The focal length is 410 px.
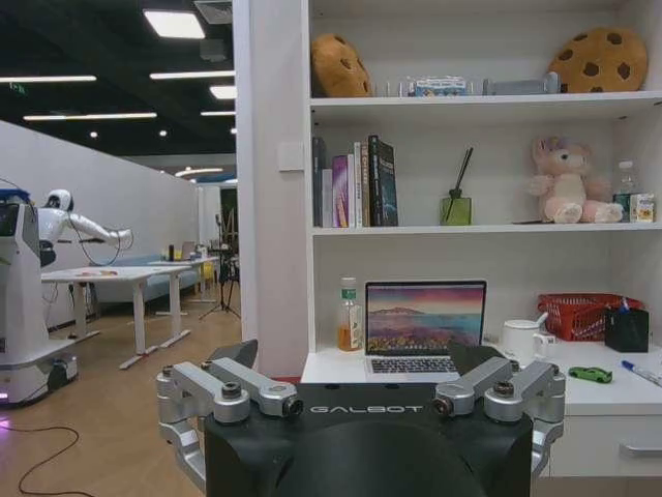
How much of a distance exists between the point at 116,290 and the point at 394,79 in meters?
4.977

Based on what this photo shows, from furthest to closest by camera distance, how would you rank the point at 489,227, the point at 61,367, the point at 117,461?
1. the point at 61,367
2. the point at 117,461
3. the point at 489,227

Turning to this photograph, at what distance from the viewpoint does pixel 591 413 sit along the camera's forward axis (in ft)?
2.524

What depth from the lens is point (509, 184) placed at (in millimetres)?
1309

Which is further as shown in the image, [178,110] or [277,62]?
[178,110]

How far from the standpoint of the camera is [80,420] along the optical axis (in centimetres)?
238.0

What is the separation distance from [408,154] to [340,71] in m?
0.360

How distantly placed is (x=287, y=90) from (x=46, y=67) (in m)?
6.741

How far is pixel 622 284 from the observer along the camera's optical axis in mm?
1260

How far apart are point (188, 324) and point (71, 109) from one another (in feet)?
8.042

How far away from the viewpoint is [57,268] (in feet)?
13.865

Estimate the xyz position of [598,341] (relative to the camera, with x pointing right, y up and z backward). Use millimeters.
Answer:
(774, -252, -1177)

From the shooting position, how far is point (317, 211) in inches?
45.38

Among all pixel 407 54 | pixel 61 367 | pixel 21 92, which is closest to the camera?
pixel 407 54

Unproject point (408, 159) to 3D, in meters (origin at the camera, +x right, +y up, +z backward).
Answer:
(0.243, 0.302, -1.307)

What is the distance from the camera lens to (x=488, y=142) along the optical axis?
1.298 meters

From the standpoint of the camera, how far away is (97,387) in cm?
286.6

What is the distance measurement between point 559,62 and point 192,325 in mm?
4295

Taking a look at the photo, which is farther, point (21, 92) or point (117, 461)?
point (21, 92)

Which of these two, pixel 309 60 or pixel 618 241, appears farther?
pixel 618 241

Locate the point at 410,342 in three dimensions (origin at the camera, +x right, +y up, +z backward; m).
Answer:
(0.198, -0.223, -1.034)

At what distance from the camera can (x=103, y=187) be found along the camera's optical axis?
5225 mm

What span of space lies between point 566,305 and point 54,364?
3.131m
